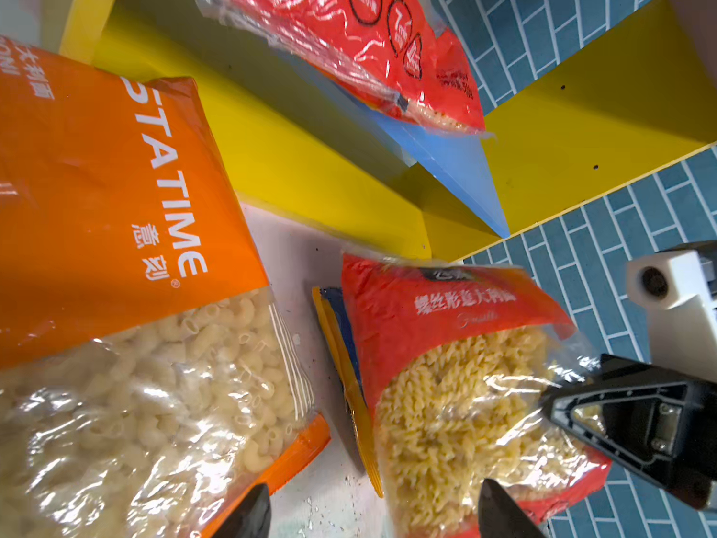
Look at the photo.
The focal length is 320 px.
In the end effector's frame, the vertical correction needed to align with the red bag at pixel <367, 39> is 126 millimetres up.
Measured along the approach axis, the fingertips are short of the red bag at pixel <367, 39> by 128 millimetres.
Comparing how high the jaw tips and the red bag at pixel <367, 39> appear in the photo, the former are lower.
